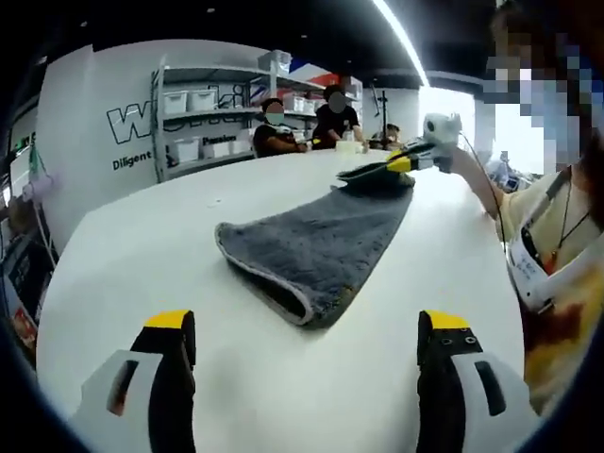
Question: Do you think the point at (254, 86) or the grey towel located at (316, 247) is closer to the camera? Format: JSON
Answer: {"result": "grey towel located at (316, 247)"}

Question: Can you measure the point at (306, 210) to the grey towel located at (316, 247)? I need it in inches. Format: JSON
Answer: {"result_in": 4.7}

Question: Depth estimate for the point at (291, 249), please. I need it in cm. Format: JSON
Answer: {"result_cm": 21.7}

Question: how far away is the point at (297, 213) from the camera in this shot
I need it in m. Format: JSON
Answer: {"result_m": 0.325}

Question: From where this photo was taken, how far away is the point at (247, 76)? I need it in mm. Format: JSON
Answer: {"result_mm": 2125}

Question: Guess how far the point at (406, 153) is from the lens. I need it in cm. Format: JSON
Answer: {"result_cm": 35.6}

